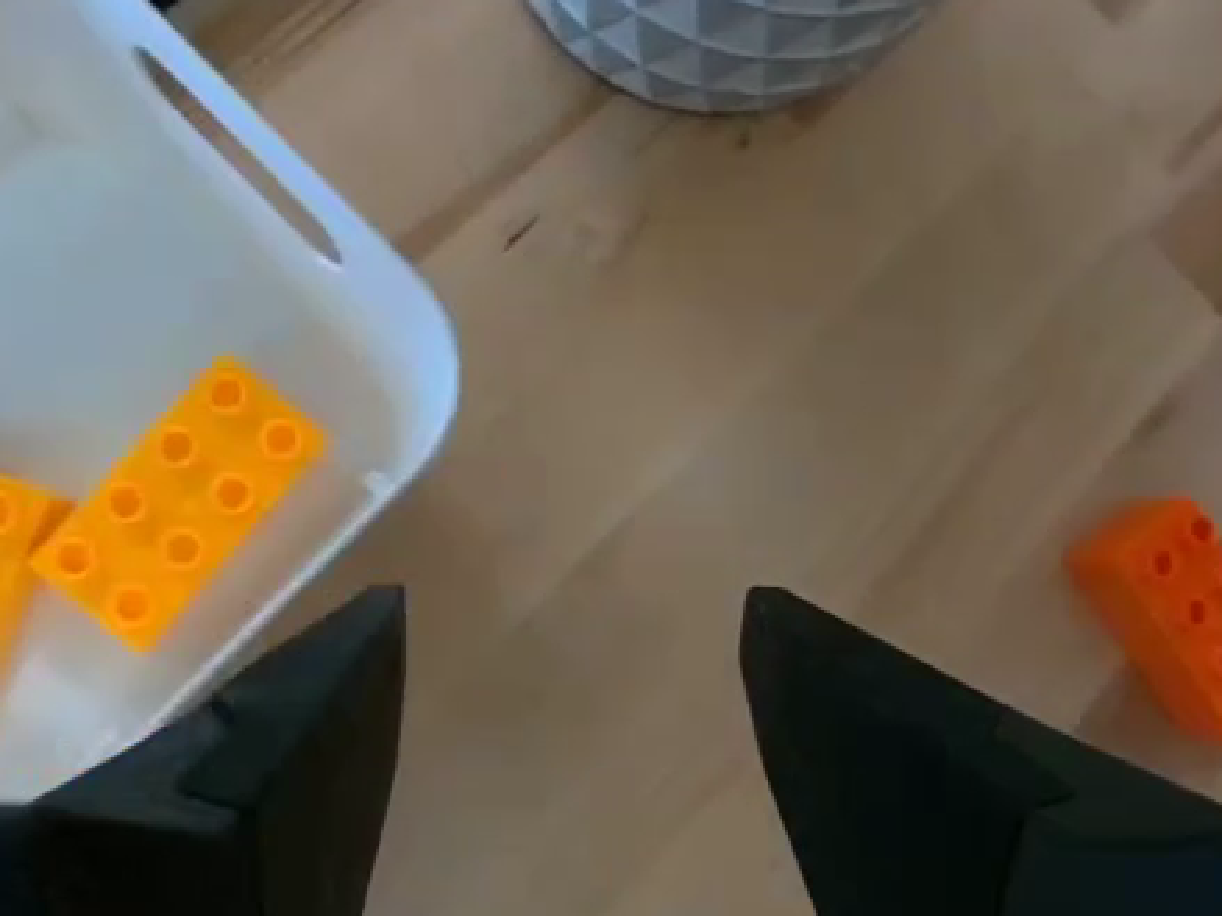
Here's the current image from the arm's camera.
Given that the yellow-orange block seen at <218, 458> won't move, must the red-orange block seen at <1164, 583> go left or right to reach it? Left.
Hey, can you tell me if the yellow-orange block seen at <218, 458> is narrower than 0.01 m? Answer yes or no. No.
